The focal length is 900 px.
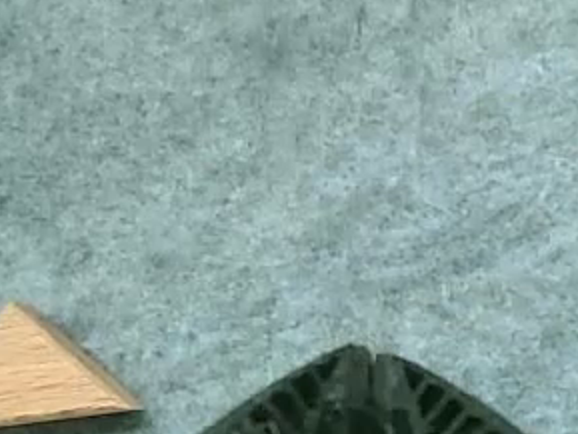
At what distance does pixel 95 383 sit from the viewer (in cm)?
18.6

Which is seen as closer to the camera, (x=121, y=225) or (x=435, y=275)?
(x=435, y=275)

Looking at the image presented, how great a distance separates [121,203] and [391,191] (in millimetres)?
59

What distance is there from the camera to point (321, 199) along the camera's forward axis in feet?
0.628

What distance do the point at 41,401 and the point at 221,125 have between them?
0.067m

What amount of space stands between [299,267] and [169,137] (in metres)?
0.042

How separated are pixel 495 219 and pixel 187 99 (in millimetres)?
74

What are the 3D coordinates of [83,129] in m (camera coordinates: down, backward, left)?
(-0.020, -0.211, 0.045)

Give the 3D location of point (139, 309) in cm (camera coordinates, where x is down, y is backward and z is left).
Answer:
(1.9, -19.7, 3.1)

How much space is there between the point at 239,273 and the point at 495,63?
70 mm

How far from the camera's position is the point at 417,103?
19.0cm

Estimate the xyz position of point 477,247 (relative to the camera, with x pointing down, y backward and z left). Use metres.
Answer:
(0.006, -0.180, -0.038)

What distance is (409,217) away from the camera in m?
0.185

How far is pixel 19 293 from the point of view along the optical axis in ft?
0.676

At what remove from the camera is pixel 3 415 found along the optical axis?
0.622 ft

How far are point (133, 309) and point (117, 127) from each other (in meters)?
0.041

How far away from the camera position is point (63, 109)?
213mm

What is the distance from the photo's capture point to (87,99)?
0.212 m

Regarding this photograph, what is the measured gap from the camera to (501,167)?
182mm
